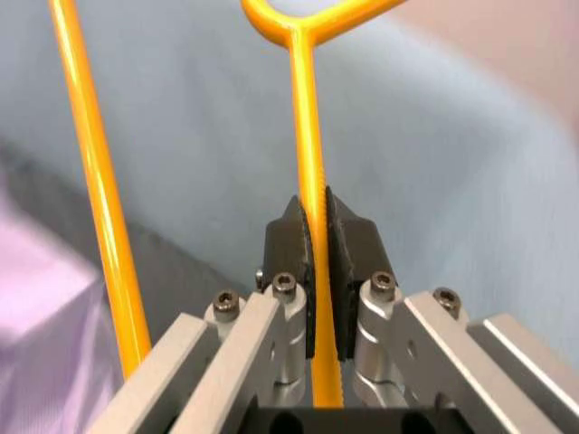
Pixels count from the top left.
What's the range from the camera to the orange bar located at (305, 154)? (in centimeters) Approx. 12.9 cm
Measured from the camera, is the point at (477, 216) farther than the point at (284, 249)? Yes
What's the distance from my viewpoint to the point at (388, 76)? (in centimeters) Approx. 37.7 cm
